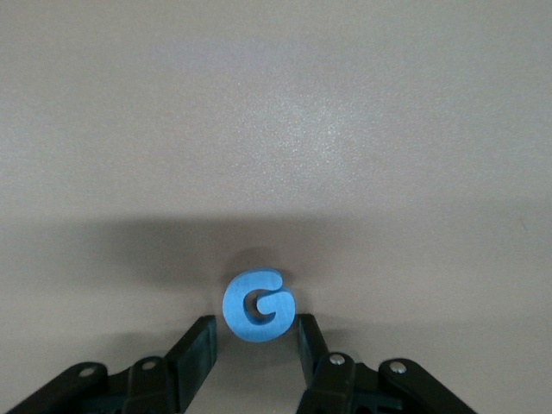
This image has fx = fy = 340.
how far away is the point at <296, 347> from the camera in this shot
Report lengths in centimetres. 15.3 centimetres
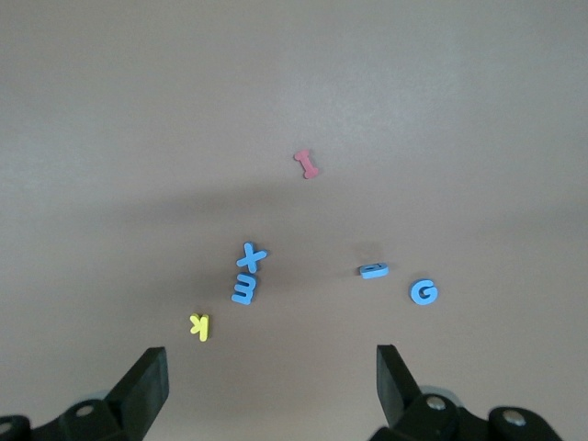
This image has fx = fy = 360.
how far away is the point at <456, 213> from the camera in this shot
Report lengths in centimetres. 42.9 centimetres
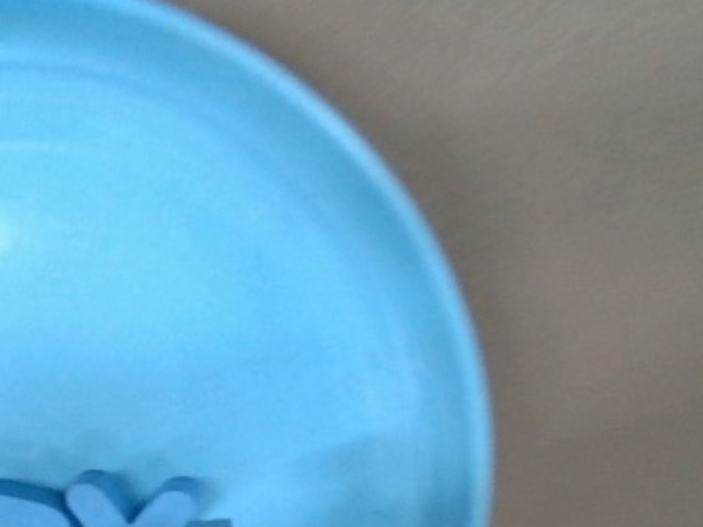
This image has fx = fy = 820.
how far away is the point at <519, 81> from the camera in this shot
Report lengths in centimetres. 19.7 centimetres
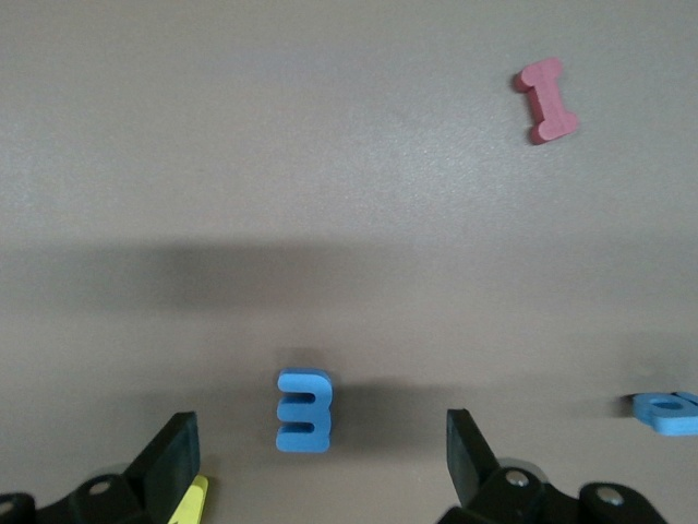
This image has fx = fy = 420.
how far away is the point at <59, 417> from the camera in this shot
Report lengths in centimetres. 18.9 centimetres
